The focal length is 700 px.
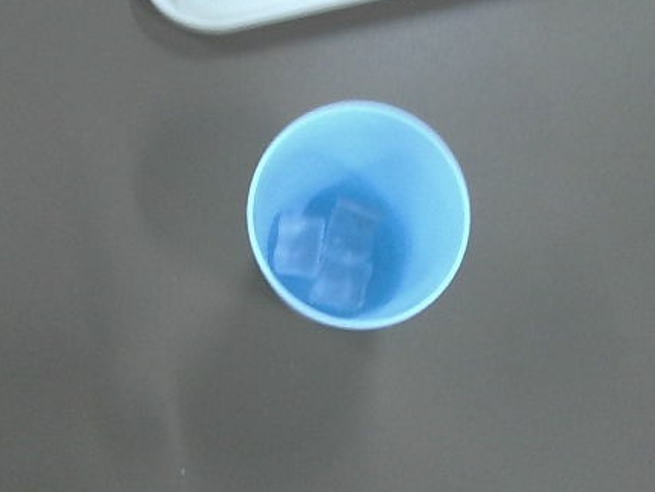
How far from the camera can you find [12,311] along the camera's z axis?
0.301m

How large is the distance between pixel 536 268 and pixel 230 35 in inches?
7.17

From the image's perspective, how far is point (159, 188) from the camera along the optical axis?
0.318 meters

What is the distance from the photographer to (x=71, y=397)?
0.298m

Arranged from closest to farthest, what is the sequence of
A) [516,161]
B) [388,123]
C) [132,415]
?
[388,123], [132,415], [516,161]

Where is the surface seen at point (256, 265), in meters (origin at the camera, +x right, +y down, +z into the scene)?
(-0.032, 0.009, 0.317)

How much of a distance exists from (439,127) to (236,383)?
15.3cm

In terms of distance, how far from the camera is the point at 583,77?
353 mm

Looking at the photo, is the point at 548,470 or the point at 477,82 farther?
the point at 477,82

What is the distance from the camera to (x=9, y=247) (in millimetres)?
305

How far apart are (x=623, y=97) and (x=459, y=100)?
8.5cm

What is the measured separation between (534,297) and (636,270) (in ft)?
0.175

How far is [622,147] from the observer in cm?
34.9

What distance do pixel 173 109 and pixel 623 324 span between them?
0.768ft

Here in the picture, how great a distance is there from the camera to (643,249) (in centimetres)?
34.3

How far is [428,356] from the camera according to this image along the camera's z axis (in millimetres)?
319

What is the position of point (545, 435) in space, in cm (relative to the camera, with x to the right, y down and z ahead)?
(9.8, 8.5, 32.2)

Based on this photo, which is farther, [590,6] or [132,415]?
[590,6]

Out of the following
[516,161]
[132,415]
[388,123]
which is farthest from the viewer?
[516,161]

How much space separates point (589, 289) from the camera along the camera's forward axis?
0.335m

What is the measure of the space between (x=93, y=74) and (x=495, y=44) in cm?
19.5

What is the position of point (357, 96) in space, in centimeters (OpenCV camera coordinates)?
(1.4, -7.2, 33.7)

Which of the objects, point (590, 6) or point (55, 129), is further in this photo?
point (590, 6)
